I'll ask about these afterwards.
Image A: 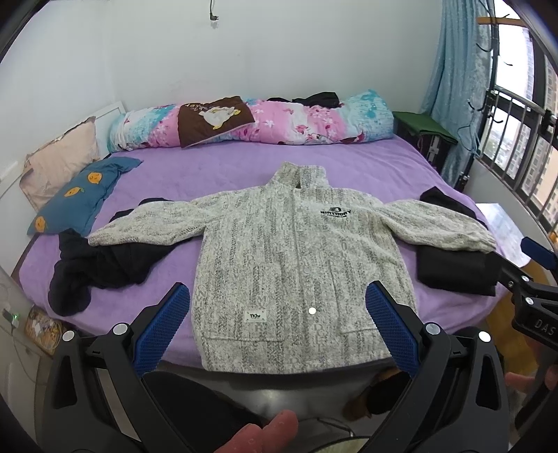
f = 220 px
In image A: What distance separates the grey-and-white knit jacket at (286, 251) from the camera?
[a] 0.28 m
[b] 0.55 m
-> [b]
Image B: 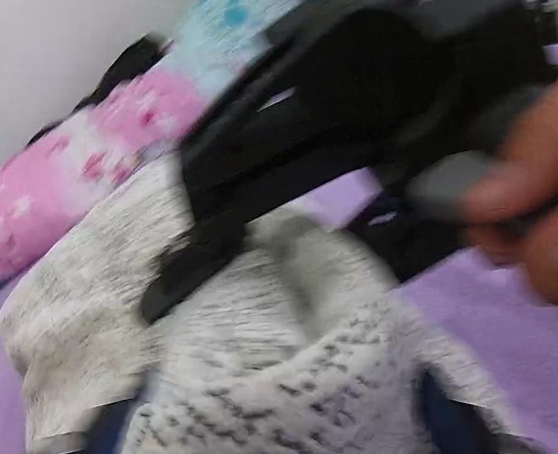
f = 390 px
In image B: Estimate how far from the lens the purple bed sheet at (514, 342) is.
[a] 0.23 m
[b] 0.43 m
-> [a]
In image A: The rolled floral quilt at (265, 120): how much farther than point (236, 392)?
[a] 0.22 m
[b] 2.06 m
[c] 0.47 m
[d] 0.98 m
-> [c]
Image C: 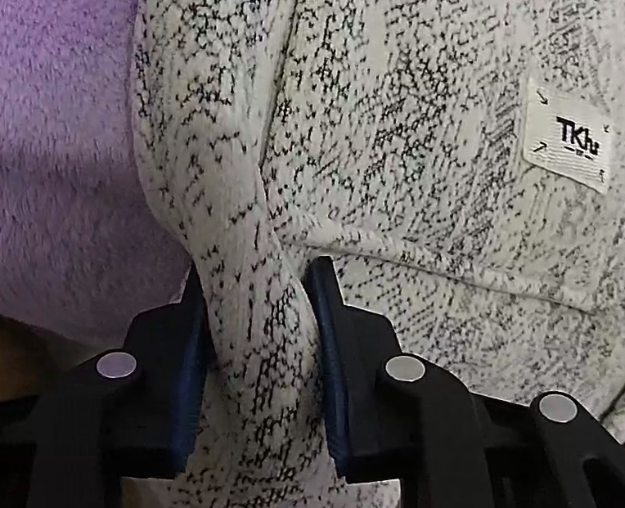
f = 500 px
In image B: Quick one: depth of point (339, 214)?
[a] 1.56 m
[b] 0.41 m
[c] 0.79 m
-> [b]
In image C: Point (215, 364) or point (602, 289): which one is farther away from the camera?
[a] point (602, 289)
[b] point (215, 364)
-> [a]
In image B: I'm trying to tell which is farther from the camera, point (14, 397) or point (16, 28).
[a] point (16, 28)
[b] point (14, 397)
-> [a]
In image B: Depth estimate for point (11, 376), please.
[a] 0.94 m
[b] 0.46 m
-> [b]
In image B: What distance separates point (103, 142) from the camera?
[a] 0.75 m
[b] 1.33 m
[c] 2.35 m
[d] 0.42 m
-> [a]
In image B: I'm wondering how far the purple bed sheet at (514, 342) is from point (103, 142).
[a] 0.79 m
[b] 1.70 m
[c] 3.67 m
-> [a]
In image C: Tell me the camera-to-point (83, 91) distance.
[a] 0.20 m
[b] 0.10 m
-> [b]
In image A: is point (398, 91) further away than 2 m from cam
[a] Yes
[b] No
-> [b]
